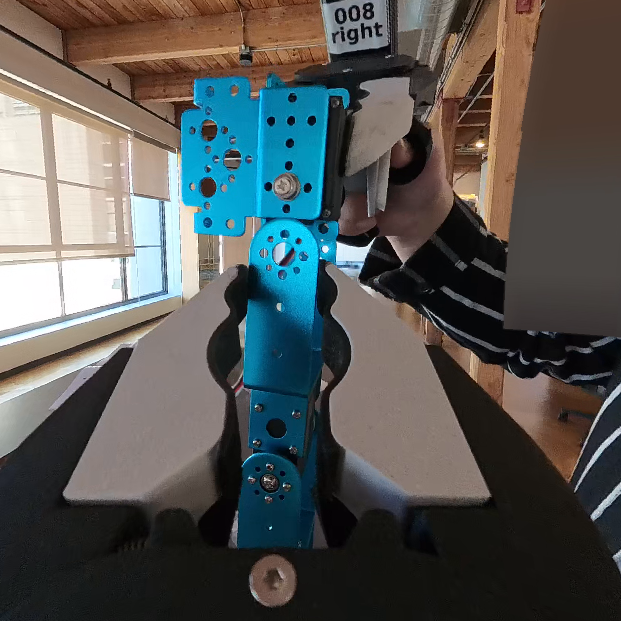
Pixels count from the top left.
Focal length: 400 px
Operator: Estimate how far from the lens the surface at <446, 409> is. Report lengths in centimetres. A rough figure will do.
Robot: Roughly 8 cm.
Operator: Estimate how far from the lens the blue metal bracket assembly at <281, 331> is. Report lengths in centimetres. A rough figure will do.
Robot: Roughly 14 cm.
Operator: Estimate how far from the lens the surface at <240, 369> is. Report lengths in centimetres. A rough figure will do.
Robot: Roughly 56 cm.
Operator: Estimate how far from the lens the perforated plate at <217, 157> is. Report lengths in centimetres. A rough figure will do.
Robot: Roughly 15 cm.
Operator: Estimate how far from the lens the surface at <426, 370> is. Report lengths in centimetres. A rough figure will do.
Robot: Roughly 9 cm.
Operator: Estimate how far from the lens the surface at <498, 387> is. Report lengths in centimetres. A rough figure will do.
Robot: Roughly 279 cm.
